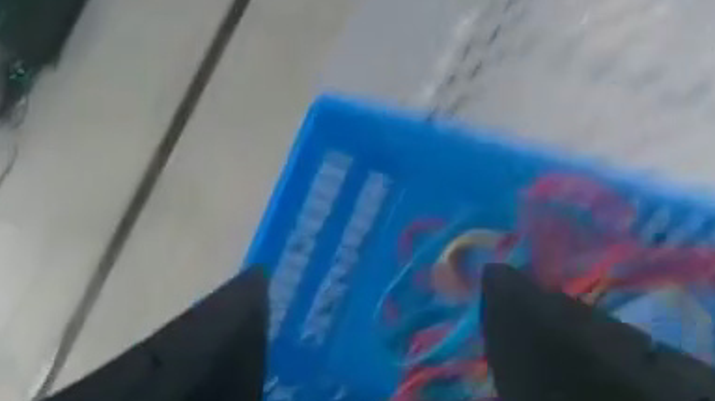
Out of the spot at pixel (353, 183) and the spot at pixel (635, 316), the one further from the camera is the spot at pixel (353, 183).
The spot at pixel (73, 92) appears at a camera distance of 2.43 meters.
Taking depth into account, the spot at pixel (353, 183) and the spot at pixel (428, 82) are 0.06 meters apart.
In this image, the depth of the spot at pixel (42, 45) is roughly 2.55 meters.
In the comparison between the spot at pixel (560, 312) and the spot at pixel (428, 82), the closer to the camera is the spot at pixel (560, 312).
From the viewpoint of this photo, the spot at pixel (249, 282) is 0.10 meters away.
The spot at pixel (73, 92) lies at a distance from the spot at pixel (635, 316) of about 2.61 meters.
